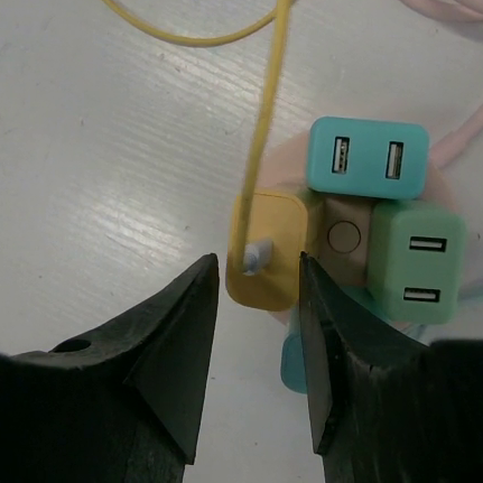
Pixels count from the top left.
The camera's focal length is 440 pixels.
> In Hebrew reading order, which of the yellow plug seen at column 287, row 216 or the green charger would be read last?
The yellow plug
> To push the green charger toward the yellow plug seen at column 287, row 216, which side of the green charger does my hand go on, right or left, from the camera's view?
Right
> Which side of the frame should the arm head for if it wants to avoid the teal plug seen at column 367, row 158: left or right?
Left
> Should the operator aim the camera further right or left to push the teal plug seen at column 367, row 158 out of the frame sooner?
Left
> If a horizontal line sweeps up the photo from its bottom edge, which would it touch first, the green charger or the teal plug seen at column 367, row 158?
The green charger
